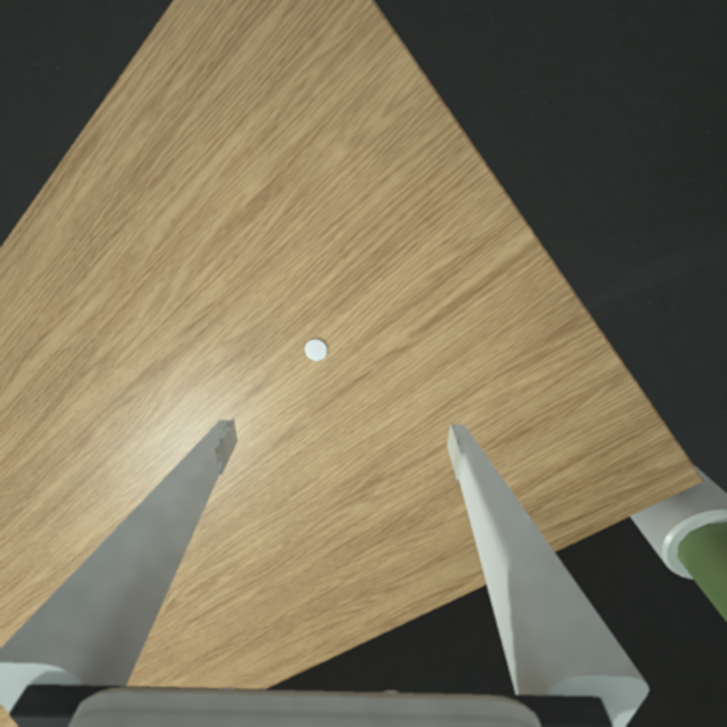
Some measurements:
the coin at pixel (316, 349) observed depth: 36.2 cm
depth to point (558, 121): 105.9 cm
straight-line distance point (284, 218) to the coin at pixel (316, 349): 11.7 cm
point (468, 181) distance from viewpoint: 30.0 cm
